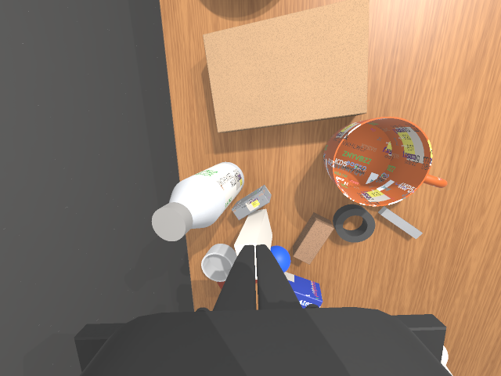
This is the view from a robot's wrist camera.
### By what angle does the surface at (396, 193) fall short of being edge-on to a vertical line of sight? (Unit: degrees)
1

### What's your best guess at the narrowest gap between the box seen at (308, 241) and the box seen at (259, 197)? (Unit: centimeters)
6.9

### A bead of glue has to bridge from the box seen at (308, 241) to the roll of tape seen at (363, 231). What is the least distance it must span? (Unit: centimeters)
0.4

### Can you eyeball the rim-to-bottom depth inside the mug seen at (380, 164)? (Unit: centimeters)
7.3

